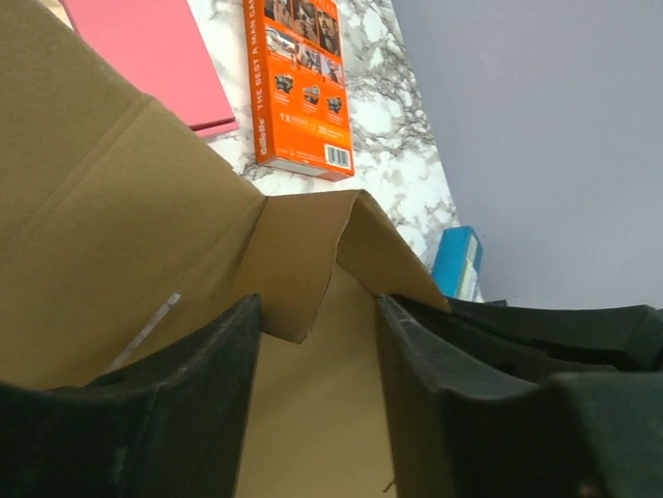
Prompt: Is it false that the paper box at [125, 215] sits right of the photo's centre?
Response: yes

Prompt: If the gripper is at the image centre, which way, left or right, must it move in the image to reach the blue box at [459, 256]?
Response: right

